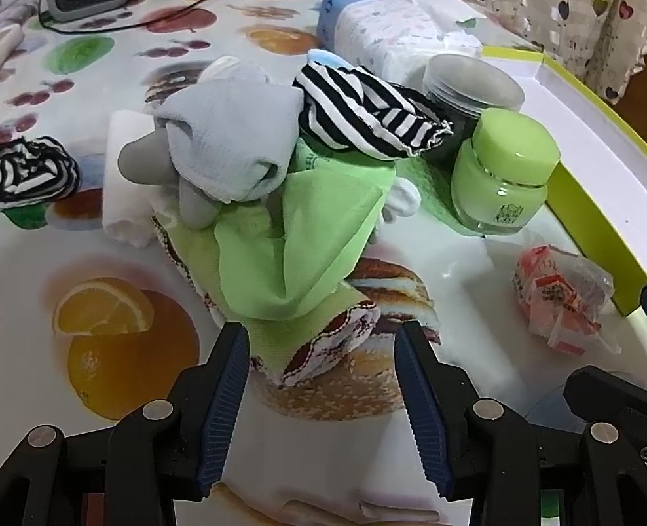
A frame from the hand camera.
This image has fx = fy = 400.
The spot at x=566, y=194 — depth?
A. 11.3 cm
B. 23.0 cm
B
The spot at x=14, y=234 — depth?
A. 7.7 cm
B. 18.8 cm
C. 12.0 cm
B
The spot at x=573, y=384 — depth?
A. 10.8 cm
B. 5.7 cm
A
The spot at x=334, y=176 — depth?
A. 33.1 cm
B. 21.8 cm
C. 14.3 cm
C
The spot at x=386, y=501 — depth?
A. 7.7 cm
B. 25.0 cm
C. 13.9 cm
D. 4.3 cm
C
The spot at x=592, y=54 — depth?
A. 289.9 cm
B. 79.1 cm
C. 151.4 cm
B
